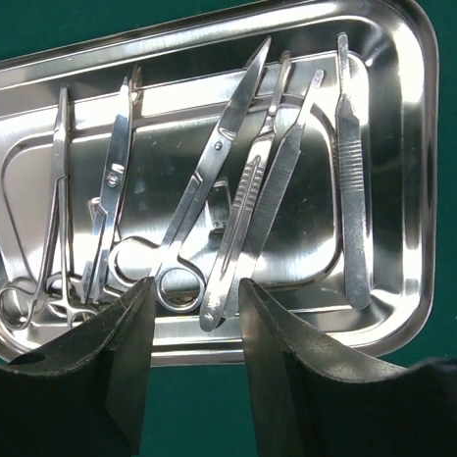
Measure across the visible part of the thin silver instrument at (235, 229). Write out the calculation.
Real size ~ 14.3 cm
Endpoints: (205, 331), (288, 52)
Apparent size = sqrt((288 - 205)**2 + (331 - 52)**2) = 291 px
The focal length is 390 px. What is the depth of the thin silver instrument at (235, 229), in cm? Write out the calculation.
Depth = focal length * real size / apparent size = 390 * 14.3 / 291 = 19.2 cm
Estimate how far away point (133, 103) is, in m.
0.182
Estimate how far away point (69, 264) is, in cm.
21.5
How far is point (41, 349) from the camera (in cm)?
8.1
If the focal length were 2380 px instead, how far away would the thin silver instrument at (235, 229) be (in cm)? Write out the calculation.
Depth = focal length * real size / apparent size = 2380 * 14.3 / 291 = 117.0 cm
